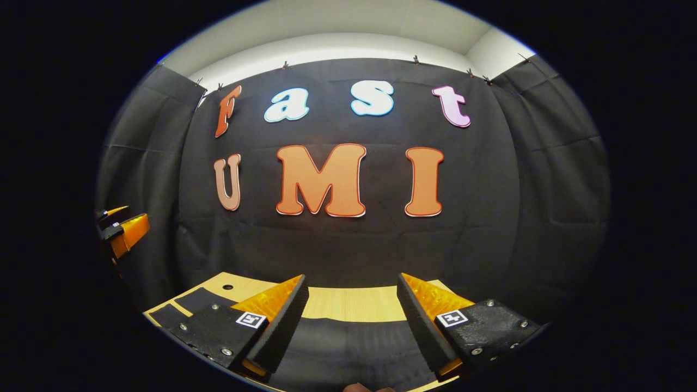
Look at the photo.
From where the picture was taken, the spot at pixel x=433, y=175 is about 61.0 cm away.
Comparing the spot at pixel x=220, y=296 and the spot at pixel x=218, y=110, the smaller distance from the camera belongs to the spot at pixel x=220, y=296.
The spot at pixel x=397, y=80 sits 58.2 cm from the camera.
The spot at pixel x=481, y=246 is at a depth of 64.1 cm.
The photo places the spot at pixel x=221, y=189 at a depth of 67.7 cm.
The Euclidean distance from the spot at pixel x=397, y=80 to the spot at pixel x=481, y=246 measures 95.8 cm.
